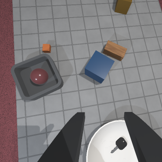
Aligning the fingers with the key, as seen in the wrist camera, takes a vertical move of 19.4 cm down.
From the end effector fingertips to the bowl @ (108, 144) it is 23.2 cm.
Projected onto the approach axis, the distance from the fingertips to the tray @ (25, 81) comes to 19.3 cm.
